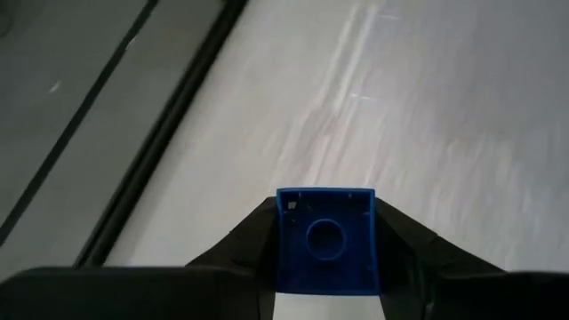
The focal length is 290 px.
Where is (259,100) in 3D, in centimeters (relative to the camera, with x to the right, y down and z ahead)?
(-3.3, -7.4, 34.0)

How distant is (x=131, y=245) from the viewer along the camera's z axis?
0.31 meters

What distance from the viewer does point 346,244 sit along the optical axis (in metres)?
0.09

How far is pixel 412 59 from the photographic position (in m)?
0.32

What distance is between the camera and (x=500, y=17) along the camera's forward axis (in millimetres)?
320

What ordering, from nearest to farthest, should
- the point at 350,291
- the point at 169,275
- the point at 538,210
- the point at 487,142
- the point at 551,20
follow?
1. the point at 169,275
2. the point at 350,291
3. the point at 538,210
4. the point at 487,142
5. the point at 551,20

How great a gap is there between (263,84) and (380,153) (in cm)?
15.9

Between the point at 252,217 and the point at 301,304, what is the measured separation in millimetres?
207

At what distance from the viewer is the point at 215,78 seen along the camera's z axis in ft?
1.19

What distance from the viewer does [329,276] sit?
3.42 inches

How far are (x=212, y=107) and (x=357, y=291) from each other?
0.996 ft

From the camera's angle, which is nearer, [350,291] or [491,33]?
[350,291]

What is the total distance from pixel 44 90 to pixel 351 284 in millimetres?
1635

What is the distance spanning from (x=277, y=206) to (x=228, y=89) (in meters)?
0.29

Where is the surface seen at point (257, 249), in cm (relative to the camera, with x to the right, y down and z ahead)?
(-0.7, 2.0, 6.8)

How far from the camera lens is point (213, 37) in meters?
0.37

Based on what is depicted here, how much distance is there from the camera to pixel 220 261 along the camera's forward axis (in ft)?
0.20

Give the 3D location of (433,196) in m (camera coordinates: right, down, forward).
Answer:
(0.138, 0.031, 0.270)

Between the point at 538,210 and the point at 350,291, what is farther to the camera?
the point at 538,210

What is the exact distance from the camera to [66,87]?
48.28 inches

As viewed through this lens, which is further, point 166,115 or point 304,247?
point 166,115

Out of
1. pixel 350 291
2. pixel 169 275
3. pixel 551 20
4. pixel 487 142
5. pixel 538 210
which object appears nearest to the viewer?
pixel 169 275

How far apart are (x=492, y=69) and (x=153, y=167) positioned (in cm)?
38.7
